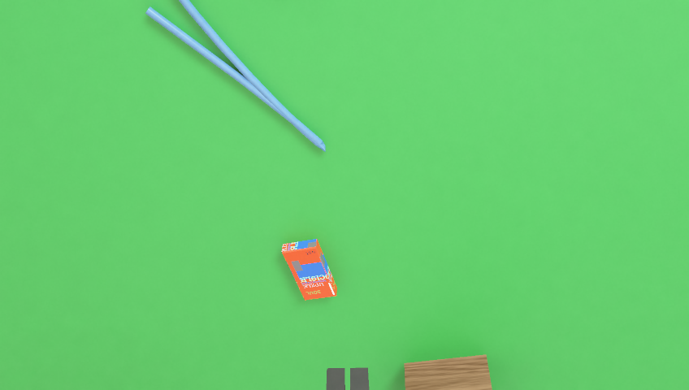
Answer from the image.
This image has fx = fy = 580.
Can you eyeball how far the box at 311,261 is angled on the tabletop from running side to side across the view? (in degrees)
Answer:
~75°
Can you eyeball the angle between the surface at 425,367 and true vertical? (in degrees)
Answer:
~0°
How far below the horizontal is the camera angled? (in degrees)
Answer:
~49°
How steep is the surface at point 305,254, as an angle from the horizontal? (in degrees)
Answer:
~0°
